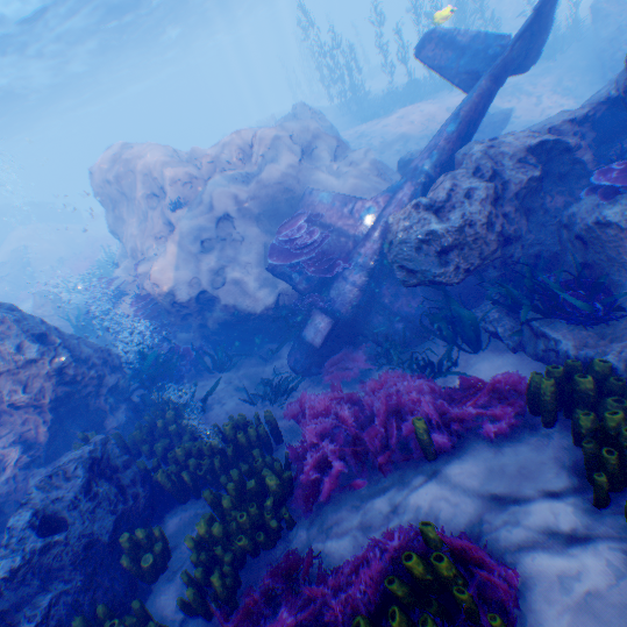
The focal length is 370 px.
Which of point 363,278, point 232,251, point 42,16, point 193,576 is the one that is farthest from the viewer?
point 42,16

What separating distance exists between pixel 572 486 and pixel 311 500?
2.87 m

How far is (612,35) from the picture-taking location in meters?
16.2

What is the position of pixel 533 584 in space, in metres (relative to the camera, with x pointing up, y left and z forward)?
(-2.06, -1.67, 3.07)

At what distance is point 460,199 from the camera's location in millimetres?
6444

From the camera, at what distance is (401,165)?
12560 mm

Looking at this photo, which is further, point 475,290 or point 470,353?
point 475,290

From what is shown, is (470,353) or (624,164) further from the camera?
(470,353)

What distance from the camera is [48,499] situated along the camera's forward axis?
479cm

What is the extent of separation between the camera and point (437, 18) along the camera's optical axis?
1150 centimetres

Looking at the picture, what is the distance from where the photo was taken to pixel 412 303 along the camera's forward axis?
857 centimetres

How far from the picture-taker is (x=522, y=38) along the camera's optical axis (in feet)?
27.8

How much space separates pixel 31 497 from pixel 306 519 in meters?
3.55

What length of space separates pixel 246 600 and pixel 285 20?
9698cm

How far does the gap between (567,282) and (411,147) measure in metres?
13.1

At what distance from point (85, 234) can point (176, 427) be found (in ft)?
104

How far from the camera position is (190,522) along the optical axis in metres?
5.57

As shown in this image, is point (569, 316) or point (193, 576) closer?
point (193, 576)

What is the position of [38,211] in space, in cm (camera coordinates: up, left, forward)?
(1109, 2965, 3815)

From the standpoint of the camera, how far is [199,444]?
6.18 m

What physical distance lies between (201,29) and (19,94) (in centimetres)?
2279

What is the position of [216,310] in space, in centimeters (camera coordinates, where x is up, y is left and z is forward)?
(13, 282, 1067)

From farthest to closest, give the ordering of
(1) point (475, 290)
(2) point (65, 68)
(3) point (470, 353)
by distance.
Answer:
1. (2) point (65, 68)
2. (1) point (475, 290)
3. (3) point (470, 353)
